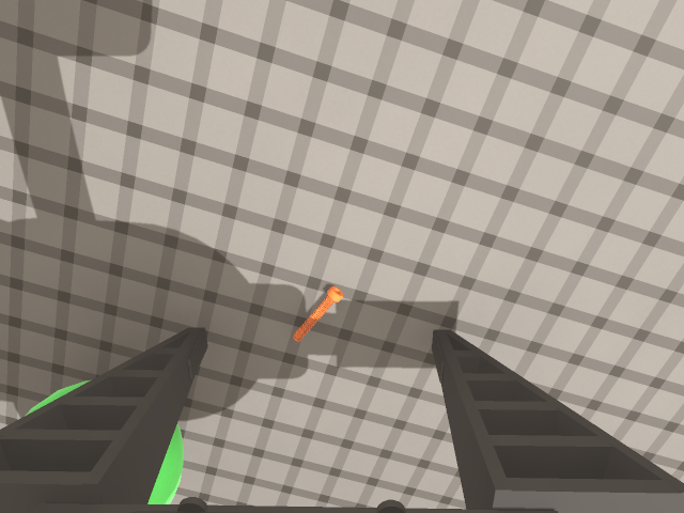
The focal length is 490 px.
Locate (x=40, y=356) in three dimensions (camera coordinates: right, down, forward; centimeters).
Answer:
(-10.0, 3.3, 16.1)

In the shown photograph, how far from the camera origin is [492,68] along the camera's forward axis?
0.396 feet

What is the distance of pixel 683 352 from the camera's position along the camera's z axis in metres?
0.153

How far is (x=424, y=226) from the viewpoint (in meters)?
0.138

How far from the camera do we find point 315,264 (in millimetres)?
144

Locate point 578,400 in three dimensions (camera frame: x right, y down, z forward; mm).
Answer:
(79, 48, 162)

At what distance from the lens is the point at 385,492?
18.2 cm

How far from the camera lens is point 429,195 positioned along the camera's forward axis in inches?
5.30

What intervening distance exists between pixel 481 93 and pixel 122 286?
117 mm

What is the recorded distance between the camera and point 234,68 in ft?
0.402

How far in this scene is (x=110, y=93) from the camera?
0.126 m

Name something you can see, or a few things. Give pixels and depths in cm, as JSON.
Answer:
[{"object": "bolt", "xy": [319, 312], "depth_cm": 14.7}]
